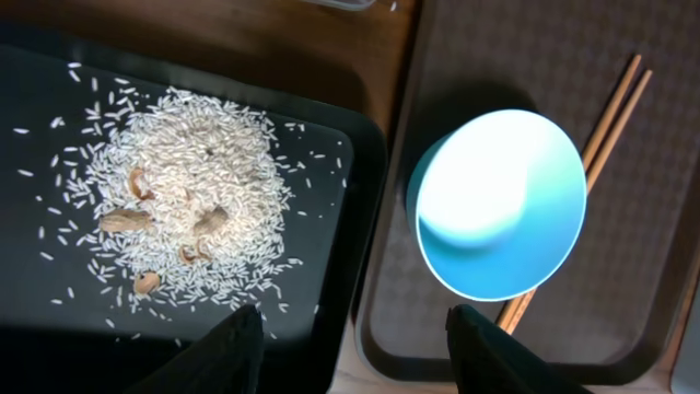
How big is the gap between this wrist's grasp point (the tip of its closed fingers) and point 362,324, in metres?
0.171

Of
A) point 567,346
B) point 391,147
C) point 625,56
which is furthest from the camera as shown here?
point 567,346

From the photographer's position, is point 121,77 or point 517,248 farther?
point 517,248

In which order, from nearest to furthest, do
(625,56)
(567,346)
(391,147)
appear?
(391,147), (625,56), (567,346)

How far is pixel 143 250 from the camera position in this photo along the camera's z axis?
21.3 cm

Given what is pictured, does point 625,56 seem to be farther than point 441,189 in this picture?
Yes

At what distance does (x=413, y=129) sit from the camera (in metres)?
0.242

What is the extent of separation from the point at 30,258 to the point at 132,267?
2.09 inches

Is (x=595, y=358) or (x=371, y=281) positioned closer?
(x=371, y=281)

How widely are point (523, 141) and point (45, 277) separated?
0.305 meters

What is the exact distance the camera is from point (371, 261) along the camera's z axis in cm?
24.4

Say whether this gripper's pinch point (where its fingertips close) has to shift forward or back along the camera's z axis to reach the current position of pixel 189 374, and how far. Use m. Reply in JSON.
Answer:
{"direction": "back", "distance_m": 0.036}

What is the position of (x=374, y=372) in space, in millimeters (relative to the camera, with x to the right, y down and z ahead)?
(15, 126, 254)

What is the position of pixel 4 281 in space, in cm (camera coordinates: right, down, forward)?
(-19.8, 4.8, 20.0)

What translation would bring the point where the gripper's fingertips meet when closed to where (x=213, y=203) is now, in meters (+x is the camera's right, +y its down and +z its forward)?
(-0.082, -0.030, 0.115)

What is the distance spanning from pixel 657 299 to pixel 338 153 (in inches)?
12.87

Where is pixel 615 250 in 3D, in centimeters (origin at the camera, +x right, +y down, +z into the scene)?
(22.6, 4.5, 30.4)

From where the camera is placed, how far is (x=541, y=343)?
0.302 metres

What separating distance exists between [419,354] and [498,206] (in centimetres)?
12.8

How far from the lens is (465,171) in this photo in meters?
0.251

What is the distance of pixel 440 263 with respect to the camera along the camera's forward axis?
0.240m

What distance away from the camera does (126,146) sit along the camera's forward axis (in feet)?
0.661

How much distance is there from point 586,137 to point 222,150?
10.66 inches

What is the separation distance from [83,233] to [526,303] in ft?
1.037

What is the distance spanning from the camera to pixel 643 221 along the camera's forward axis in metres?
0.306

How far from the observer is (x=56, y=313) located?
209mm

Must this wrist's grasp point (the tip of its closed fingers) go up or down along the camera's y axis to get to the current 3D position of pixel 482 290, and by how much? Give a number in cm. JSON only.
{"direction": "down", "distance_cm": 2.6}
